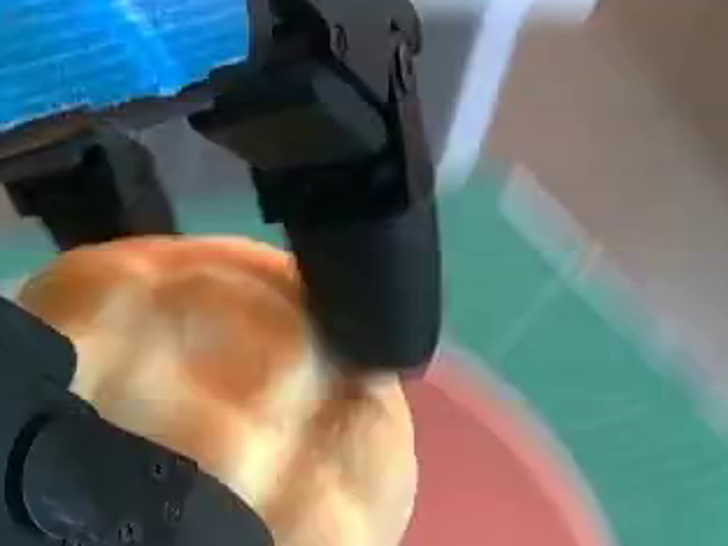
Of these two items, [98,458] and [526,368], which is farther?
[526,368]

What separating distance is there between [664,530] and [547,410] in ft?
0.229

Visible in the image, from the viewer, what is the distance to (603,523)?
0.360m

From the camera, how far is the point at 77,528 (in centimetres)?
9.1

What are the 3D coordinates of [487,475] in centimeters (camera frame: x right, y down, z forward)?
(3.3, 5.5, 25.1)

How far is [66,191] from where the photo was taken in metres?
0.145

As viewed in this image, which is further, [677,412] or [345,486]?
[677,412]

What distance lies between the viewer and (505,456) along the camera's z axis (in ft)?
0.817

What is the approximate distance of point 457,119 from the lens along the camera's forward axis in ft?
3.645

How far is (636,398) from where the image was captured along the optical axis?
42.4 cm

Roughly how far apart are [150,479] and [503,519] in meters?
0.162

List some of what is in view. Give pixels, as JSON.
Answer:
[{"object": "roll", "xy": [229, 407]}]

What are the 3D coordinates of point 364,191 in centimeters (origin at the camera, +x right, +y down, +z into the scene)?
(0.0, -1.1, 12.2)

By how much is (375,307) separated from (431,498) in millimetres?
146

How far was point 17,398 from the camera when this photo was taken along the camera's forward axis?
88 mm

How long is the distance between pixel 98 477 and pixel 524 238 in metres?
0.437

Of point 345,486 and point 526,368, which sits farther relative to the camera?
point 526,368

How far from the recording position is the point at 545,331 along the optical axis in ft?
1.478
